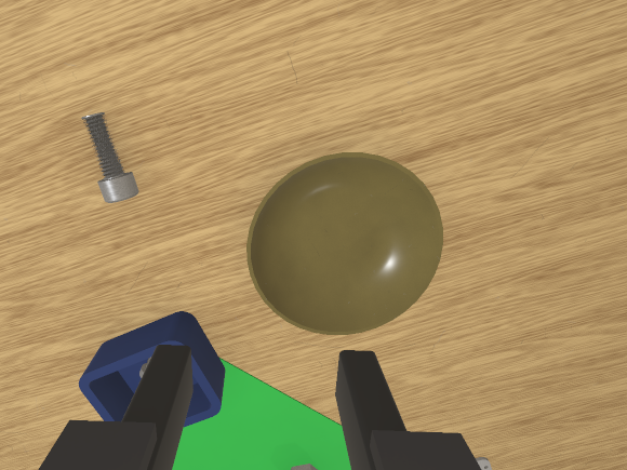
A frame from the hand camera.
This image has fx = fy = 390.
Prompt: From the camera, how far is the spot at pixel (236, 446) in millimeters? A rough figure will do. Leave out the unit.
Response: 372

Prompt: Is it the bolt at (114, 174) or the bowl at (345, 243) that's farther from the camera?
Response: bowl

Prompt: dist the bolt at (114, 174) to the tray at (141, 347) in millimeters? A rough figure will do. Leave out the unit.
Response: 130

